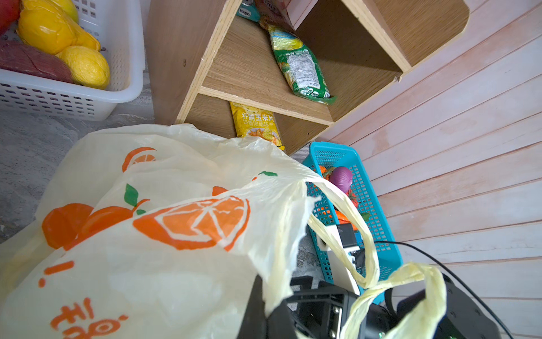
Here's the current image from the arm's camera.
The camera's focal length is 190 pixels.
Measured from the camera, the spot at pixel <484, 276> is 45.2 centimetres away.
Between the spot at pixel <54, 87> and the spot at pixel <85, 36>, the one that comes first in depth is the spot at pixel <54, 87>.
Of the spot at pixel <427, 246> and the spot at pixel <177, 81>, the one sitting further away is the spot at pixel <427, 246>.
